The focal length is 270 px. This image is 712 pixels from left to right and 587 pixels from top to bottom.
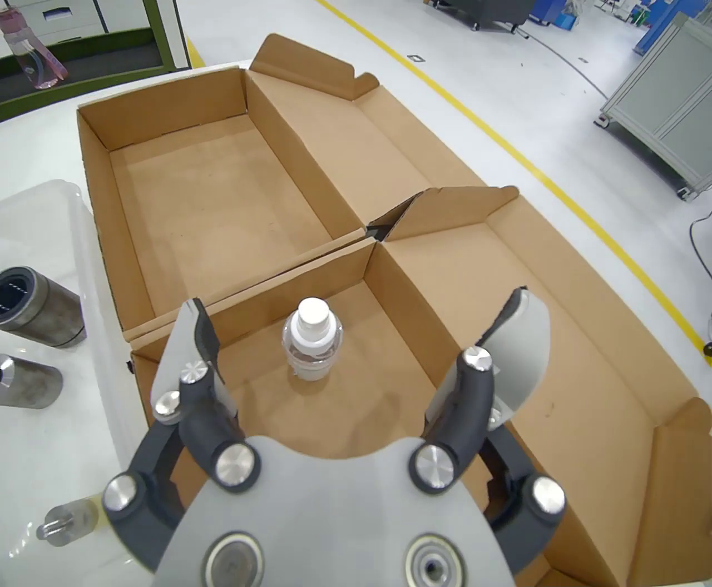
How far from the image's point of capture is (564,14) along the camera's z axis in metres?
2.77

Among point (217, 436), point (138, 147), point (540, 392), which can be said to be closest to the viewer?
point (217, 436)

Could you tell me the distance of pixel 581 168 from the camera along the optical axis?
148.6cm

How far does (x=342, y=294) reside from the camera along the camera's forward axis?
28.6 centimetres

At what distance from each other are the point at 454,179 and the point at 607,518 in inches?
15.69

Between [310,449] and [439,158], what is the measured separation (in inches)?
16.49

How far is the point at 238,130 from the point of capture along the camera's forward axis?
1.240 feet

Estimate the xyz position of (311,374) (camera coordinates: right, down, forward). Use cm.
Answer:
(-3.3, 7.4, 21.1)

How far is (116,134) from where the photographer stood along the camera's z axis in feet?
1.06

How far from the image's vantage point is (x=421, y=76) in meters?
1.73

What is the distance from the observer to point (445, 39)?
211.6 centimetres

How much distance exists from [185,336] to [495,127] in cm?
197.5

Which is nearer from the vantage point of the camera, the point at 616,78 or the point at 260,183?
the point at 260,183

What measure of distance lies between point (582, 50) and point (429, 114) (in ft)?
9.23

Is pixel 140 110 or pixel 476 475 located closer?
pixel 476 475

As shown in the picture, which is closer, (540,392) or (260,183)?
(540,392)

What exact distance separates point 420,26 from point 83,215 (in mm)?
3050

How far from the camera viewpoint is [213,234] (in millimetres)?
299

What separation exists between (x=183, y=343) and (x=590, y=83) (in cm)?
352.2

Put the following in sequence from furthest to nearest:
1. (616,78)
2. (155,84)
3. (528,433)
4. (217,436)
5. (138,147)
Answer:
(616,78), (138,147), (155,84), (528,433), (217,436)

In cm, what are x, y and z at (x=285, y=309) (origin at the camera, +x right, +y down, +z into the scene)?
(-6.5, 2.7, 25.8)

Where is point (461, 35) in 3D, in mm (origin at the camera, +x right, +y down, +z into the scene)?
(980, -2196, 2216)

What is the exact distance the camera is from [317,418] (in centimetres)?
23.1
